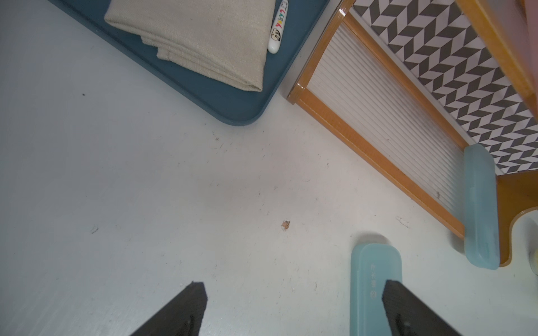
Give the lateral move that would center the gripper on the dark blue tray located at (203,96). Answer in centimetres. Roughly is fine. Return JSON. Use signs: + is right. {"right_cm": -9}
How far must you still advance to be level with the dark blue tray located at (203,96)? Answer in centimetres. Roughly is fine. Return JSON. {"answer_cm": 16}
